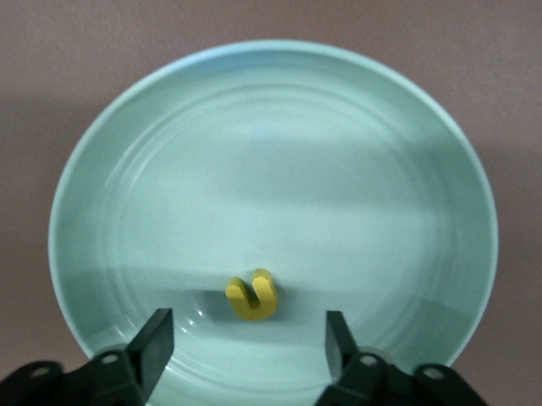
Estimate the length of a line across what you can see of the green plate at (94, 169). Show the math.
Physical span ≈ 18.9 cm
Edge pixels: (49, 223), (497, 223)
Span in the image = 497 - 49 = 448 px
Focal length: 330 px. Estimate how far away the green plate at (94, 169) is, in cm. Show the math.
Depth = focal length * physical span / span in the image = 330 * 18.9 / 448 = 13.9 cm
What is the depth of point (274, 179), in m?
0.15
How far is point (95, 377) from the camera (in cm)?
10.2
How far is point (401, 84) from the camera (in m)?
0.12
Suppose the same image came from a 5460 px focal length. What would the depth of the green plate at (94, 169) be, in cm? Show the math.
Depth = focal length * physical span / span in the image = 5460 * 18.9 / 448 = 230.3 cm
